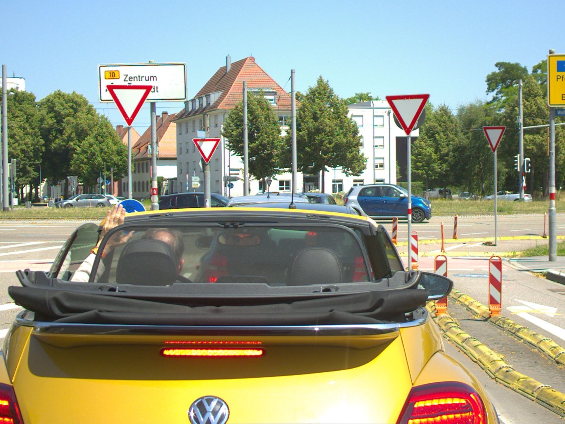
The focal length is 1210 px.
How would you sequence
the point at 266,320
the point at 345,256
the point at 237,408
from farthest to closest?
the point at 345,256 → the point at 266,320 → the point at 237,408

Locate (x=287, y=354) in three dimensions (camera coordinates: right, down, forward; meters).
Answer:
(0.01, 0.39, 3.33)

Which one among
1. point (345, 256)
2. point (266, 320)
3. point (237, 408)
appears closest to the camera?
point (237, 408)

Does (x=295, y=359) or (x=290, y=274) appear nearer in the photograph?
(x=295, y=359)

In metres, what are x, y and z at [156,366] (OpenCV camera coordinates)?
(-0.36, 0.44, 3.49)

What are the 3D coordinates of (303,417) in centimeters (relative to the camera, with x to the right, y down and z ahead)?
(6, 57, 338)

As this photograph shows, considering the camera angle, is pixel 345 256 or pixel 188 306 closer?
pixel 188 306

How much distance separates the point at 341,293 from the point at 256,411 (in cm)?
124

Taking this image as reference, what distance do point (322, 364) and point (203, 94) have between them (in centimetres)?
2243

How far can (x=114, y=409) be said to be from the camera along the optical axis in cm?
337

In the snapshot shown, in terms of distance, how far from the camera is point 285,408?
11.1ft

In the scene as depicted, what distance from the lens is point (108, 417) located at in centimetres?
338

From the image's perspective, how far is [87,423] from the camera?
11.0 ft

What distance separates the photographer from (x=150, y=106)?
21.4 m

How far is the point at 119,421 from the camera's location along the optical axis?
11.0 ft

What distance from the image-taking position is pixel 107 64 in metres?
25.1

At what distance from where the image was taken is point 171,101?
25.6 metres

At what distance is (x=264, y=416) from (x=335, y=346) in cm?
39

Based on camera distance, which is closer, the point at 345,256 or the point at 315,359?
the point at 315,359

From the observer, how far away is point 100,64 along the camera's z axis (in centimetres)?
2543

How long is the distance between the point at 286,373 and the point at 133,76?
22.4m

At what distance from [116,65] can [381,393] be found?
74.4 feet

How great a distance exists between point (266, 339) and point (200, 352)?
0.80ft
